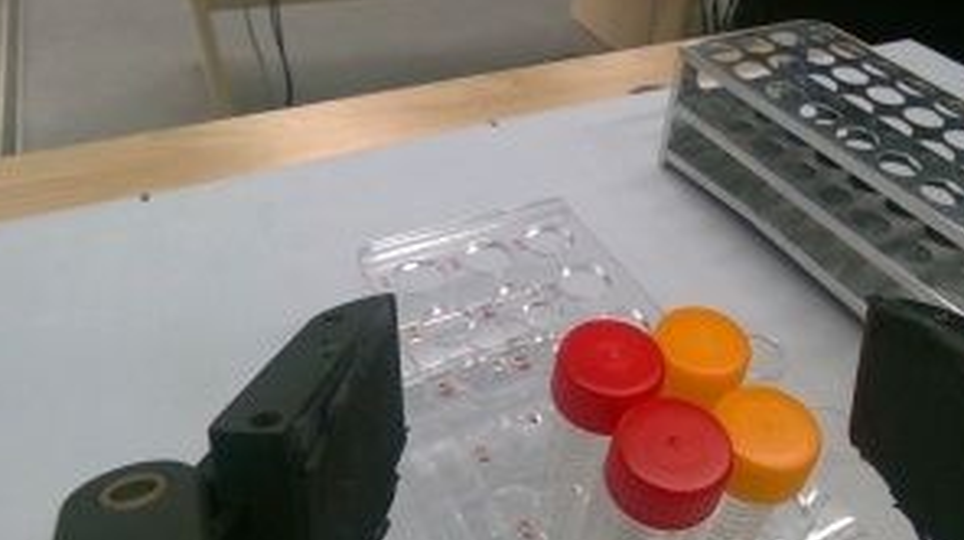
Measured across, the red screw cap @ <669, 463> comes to two centimetres.
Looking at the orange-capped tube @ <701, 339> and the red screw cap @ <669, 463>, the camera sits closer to the red screw cap.
